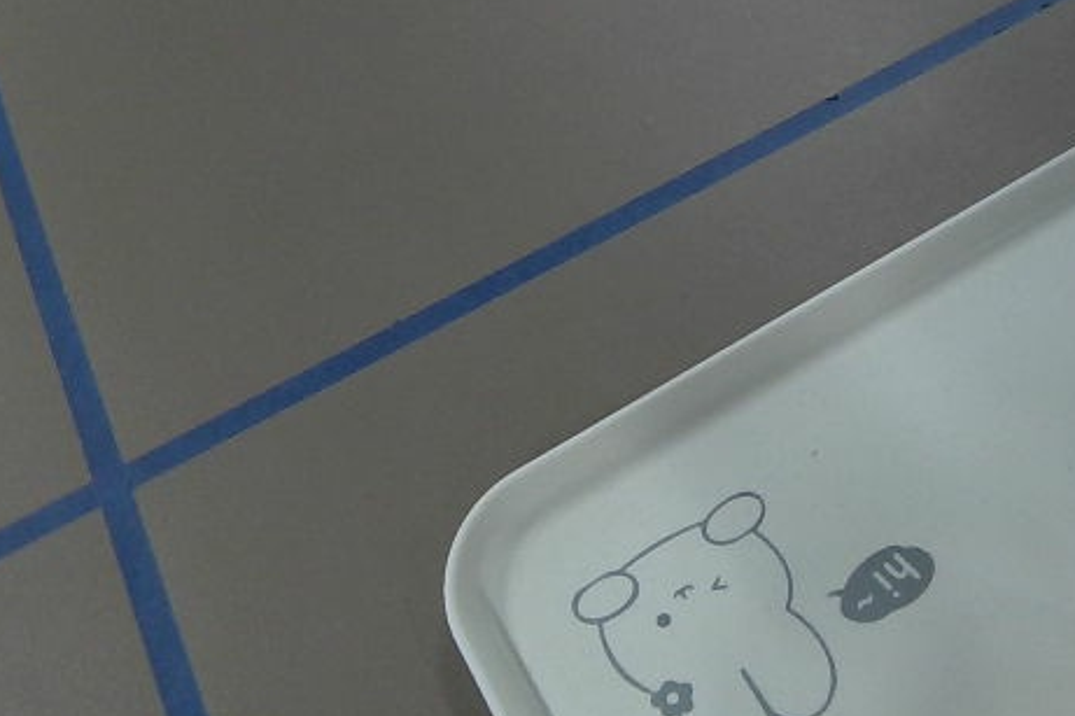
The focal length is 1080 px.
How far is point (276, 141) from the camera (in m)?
0.393
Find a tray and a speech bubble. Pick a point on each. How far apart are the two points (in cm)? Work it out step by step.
Tray: pixel (852, 605), depth ≈ 28.6 cm
Speech bubble: pixel (894, 574), depth ≈ 28.9 cm
Offset in the image plane ≈ 1.4 cm
Depth offset = 28.9 − 28.6 = 0.3 cm
Distance = √(offset in the image plane² + depth offset²) = √(1.4² + 0.3²) = 1.4 cm
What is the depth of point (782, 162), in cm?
36.5
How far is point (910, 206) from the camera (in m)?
0.351
